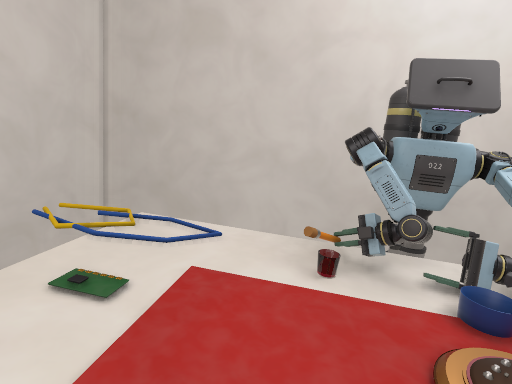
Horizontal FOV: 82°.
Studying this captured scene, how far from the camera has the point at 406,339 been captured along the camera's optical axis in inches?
20.10

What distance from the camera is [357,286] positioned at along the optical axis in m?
0.697

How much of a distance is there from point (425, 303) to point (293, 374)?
40.2cm

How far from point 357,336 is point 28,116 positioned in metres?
2.303

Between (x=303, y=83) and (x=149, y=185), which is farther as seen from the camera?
(x=149, y=185)

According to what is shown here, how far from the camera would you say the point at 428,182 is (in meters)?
1.113

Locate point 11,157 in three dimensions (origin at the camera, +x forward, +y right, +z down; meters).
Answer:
(1.849, -1.537, -0.217)

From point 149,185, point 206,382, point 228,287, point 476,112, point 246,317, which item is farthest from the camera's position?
point 149,185

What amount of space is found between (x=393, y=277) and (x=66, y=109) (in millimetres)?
2429

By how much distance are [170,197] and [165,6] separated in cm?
152.4

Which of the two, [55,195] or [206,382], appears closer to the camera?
[206,382]

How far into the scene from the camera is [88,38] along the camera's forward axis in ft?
7.565

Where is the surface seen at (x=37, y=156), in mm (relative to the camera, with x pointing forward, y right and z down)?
(2020, -1501, -244)

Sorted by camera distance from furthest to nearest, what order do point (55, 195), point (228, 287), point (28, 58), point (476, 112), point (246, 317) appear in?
point (55, 195) > point (28, 58) > point (476, 112) > point (228, 287) > point (246, 317)

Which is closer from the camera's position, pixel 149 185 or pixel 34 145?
pixel 34 145

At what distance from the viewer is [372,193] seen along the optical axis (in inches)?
87.33

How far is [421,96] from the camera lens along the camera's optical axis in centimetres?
101.3

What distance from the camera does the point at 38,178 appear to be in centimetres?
205.0

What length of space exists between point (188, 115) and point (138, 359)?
2214mm

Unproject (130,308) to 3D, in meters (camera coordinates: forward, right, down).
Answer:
(0.530, -0.226, 0.210)

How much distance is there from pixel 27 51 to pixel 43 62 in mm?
117

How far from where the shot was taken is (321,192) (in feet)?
7.532

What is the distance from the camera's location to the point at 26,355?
40.6 cm
